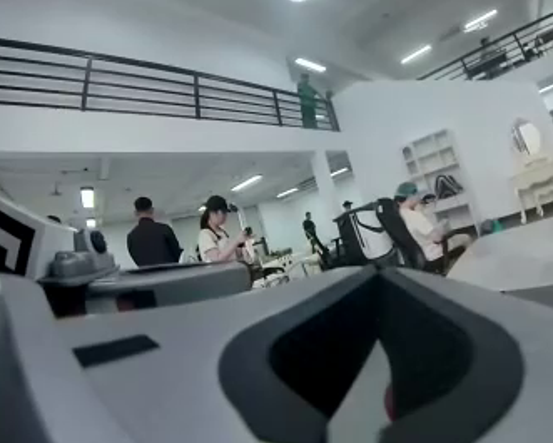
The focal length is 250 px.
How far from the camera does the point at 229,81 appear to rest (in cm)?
388.5

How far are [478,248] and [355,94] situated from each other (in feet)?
14.159

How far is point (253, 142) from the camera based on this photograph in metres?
3.833

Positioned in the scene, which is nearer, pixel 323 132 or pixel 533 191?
pixel 533 191

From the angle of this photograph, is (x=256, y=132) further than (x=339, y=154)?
No

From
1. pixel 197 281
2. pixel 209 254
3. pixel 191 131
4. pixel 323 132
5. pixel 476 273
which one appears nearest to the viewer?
pixel 197 281

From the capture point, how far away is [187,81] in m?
3.635

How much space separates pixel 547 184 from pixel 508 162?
0.690 meters

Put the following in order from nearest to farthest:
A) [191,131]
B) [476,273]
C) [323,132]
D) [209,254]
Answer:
[476,273] → [209,254] → [191,131] → [323,132]

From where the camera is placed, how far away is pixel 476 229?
3.082 m

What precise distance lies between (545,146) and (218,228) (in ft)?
14.385

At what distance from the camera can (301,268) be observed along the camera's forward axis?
4.795 metres

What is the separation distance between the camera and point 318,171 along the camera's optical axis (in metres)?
4.653

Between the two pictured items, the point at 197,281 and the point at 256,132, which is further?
the point at 256,132

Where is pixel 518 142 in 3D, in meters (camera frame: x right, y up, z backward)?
(3.497, 0.957, -2.401)

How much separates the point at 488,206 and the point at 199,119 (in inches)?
177.45

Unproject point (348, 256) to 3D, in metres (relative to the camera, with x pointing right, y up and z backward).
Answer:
(1.090, -0.586, -3.997)

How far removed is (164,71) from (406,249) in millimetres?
3973

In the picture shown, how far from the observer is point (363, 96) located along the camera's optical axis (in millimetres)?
4236

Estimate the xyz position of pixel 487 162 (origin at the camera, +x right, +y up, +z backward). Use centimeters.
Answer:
(314.2, 72.4, -284.0)

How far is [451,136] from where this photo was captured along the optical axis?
3.124 meters

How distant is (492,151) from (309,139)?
10.542 feet

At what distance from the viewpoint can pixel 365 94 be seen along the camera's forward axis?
13.794 ft
